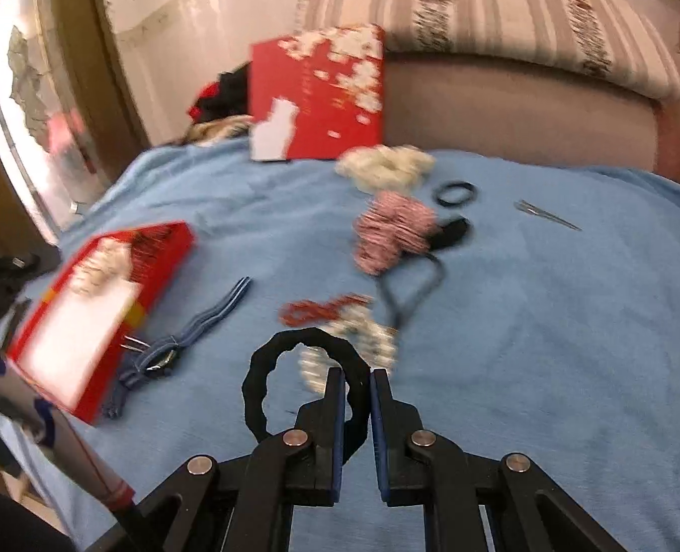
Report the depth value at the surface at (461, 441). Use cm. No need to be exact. approx. 16 cm
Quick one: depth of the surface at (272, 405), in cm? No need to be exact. approx. 20 cm
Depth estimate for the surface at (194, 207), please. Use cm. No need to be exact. approx. 44 cm
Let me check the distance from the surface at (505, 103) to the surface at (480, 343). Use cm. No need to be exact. approx. 44 cm
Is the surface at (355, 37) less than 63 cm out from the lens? yes
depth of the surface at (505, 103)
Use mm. approx. 413 mm
